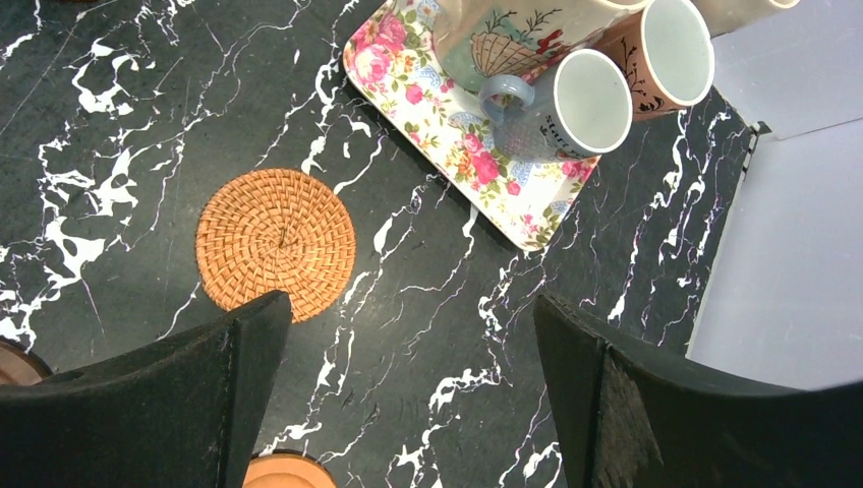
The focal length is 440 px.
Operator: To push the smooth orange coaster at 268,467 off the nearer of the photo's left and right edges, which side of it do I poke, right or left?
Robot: right
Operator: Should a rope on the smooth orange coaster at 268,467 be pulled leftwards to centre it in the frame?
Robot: no
